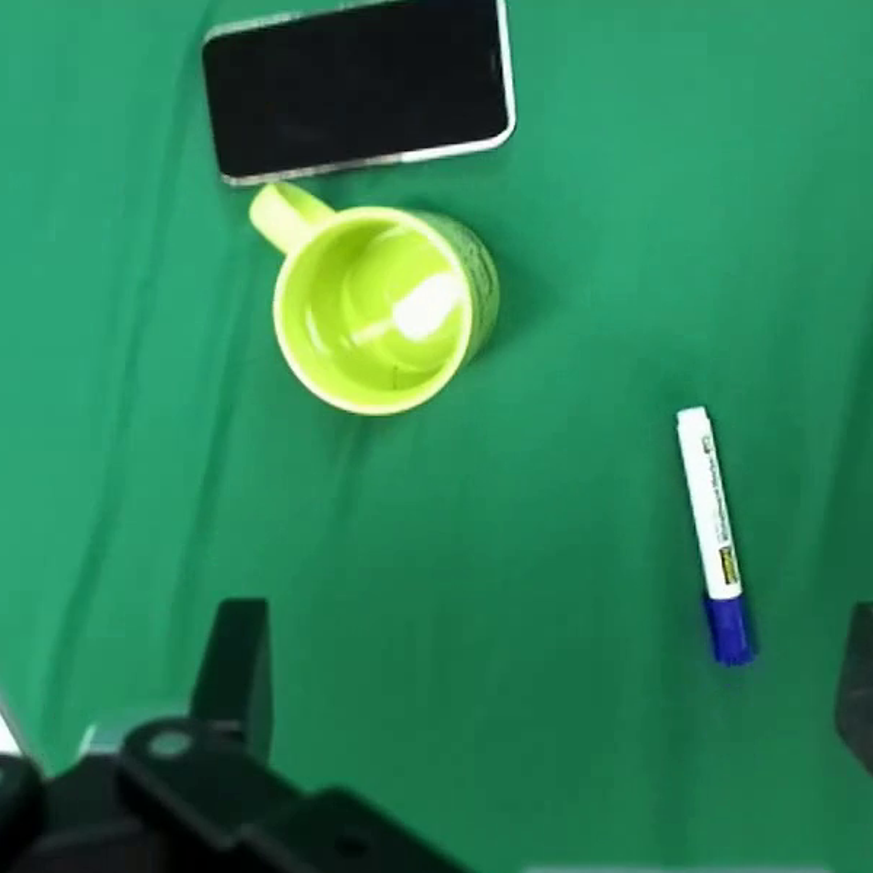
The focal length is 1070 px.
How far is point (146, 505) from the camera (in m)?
0.609
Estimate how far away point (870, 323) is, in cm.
48.3
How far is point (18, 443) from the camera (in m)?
0.621
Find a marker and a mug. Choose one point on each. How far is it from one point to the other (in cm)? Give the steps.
Marker: at (716, 533), depth ≈ 51.4 cm
Mug: at (379, 309), depth ≈ 53.5 cm
Gap across the image ≈ 19.7 cm
Depth gap = 53.5 - 51.4 = 2.1 cm
Distance = √(gap across the image² + depth gap²) = √(19.7² + 2.1²) = 19.8 cm
